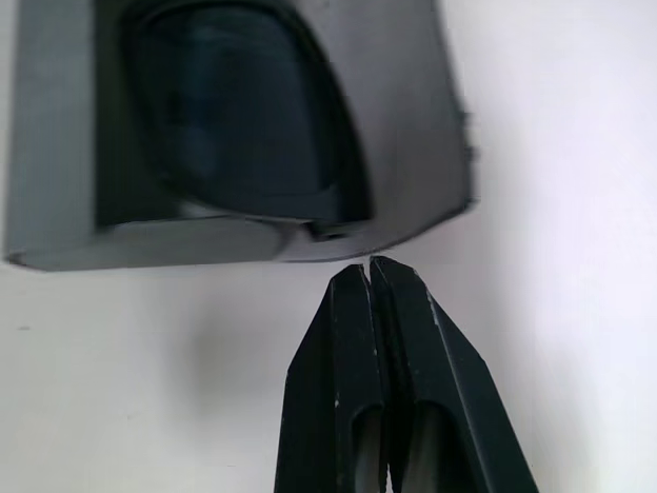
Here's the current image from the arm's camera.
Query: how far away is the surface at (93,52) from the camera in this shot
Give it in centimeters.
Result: Close to 10.1 centimeters.
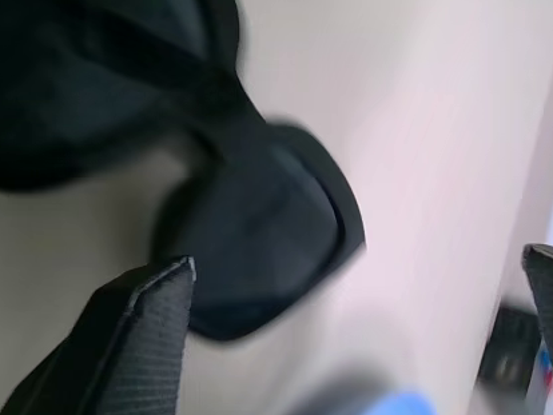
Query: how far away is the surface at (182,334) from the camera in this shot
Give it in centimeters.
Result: Close to 9.0 centimeters.
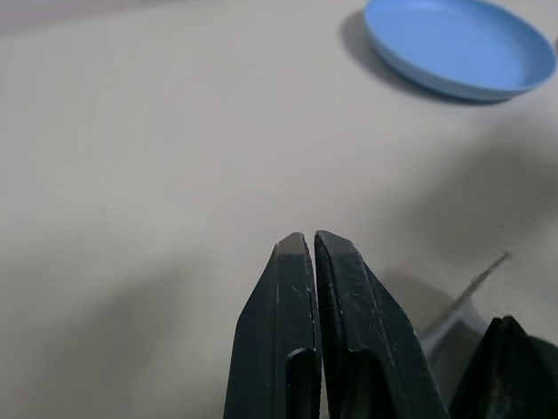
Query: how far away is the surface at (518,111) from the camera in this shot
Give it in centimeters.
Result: Close to 31.0 centimeters.
